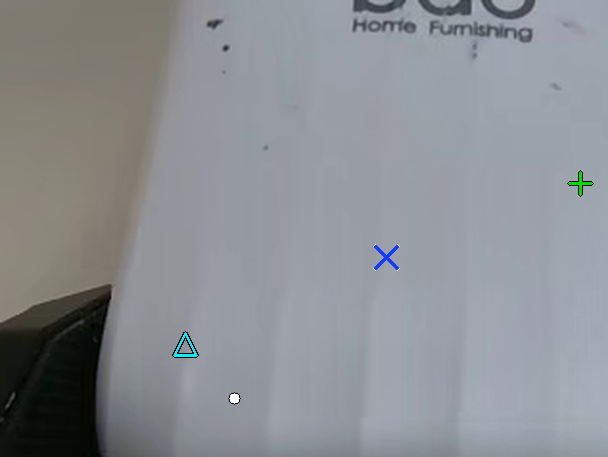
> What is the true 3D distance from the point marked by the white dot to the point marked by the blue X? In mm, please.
18 millimeters
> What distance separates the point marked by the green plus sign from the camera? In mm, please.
71 millimeters
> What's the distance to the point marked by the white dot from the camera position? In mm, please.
63 millimeters
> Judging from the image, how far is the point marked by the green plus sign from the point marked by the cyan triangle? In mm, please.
40 millimeters
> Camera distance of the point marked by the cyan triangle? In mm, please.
66 millimeters
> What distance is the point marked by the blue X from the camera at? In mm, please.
67 millimeters
